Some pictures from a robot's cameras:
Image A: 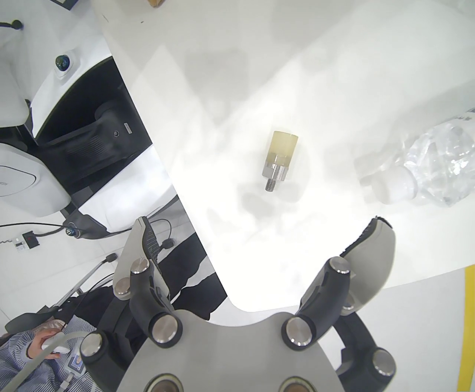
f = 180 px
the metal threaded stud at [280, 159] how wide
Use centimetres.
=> 2.6 centimeters.
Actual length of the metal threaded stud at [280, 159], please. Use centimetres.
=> 6.5 centimeters.
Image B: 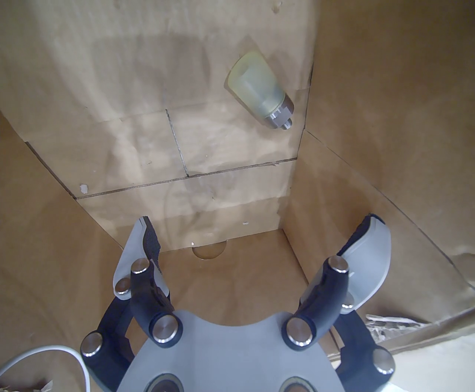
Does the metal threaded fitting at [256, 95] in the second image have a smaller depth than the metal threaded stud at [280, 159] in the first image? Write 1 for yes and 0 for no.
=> 1
